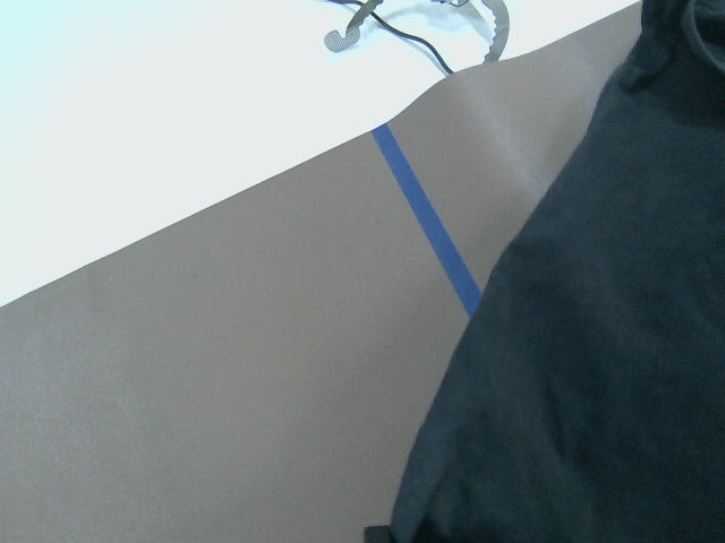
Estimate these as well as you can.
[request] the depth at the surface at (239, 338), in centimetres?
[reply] 27.1 centimetres
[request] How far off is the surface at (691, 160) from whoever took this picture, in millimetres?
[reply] 234 millimetres
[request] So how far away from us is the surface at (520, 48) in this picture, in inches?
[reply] 17.6 inches
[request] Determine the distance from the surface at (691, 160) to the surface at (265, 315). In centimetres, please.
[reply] 21.3 centimetres
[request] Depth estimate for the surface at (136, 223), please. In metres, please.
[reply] 0.466 metres
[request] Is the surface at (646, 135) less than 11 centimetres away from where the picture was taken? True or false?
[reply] false
